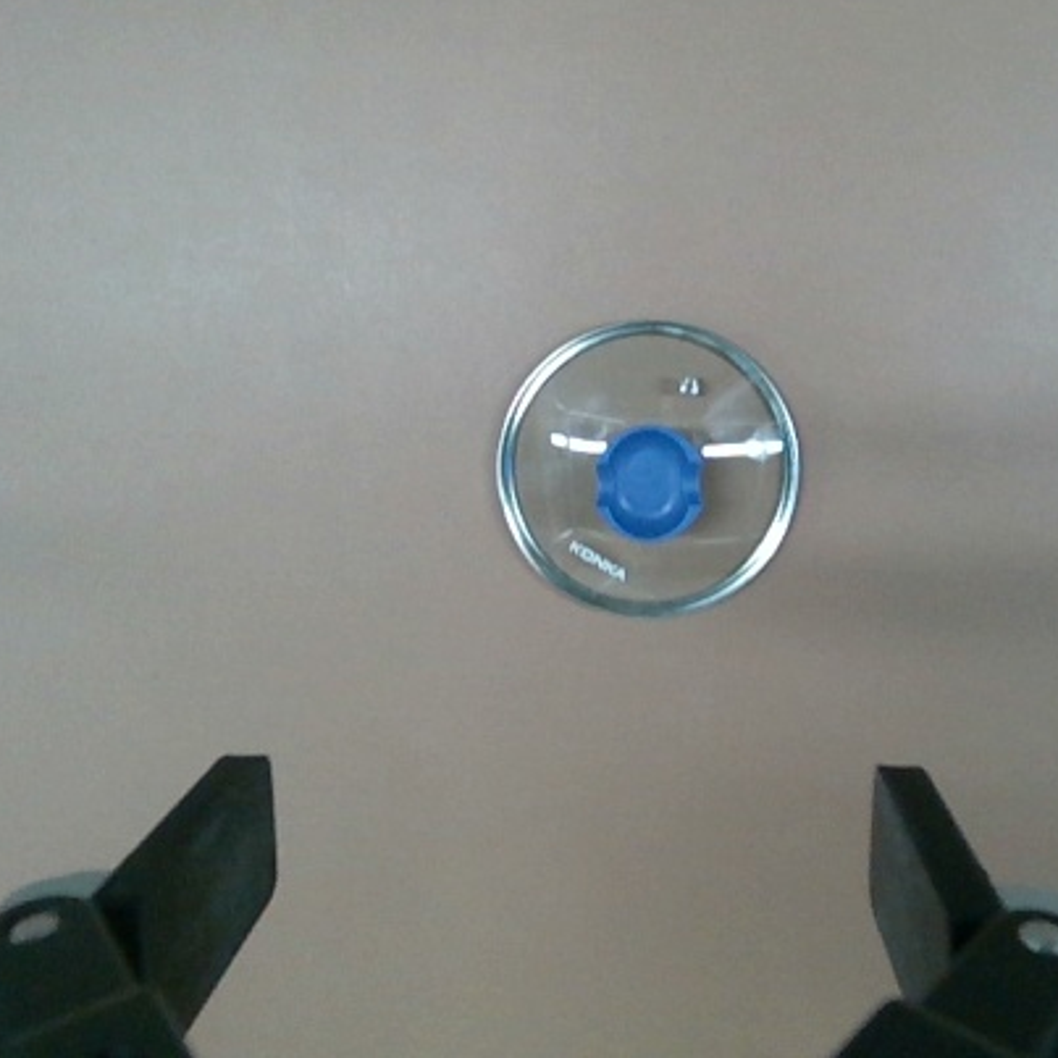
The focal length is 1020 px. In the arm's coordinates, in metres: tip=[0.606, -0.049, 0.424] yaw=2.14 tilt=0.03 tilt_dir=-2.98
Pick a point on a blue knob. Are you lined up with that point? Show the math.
Blue knob: at (649, 465)
Where the gripper would land: (611, 516)
Error right in the picture: about 0.020 m
Error up in the picture: about 0.026 m
Picture right, in the arm's axes = (cos(yaw), sin(yaw)) = (cos(2.14), sin(2.14)) = (-0.539, 0.842)
Picture up, in the arm's axes = (-sin(yaw), cos(yaw)) = (-0.842, -0.539)
Move = error right * picture right + error up * picture up = 0.020 * (-0.539, 0.842) + 0.026 * (-0.842, -0.539) = (-0.033, 0.003) m
Goal = tip + move = (0.606, -0.049) + (-0.033, 0.003) = (0.573, -0.046) m
Length of the move = sqrt((-0.033)^2 + 0.003^2) = 0.033 m
Lined up (within 0.02 m)? 0.033 >= 0.02, so no
